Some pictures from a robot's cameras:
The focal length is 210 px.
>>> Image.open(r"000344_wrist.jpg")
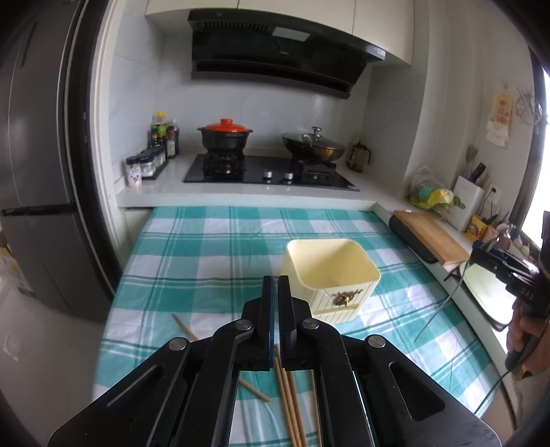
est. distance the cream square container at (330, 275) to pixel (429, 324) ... 30.3 cm
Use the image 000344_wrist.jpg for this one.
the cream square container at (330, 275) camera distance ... 46.8 cm
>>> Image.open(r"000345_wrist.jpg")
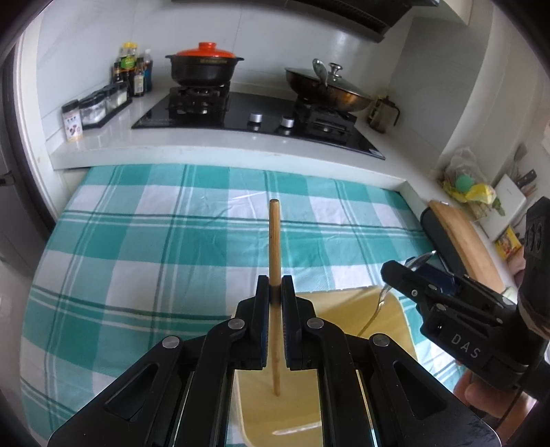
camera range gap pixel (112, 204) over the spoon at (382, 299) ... 15.2 cm
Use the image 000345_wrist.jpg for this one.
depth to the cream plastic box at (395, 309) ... 17.2 cm
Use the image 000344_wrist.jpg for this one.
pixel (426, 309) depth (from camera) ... 42.4 cm
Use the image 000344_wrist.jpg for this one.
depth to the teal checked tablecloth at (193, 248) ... 52.9 cm
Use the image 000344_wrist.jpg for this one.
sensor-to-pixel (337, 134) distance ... 122.4 cm
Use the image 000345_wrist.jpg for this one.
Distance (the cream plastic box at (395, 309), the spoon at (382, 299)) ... 2.4 cm
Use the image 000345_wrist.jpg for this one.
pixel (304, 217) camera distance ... 40.9 cm
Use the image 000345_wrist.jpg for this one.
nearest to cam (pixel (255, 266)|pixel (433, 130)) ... pixel (255, 266)
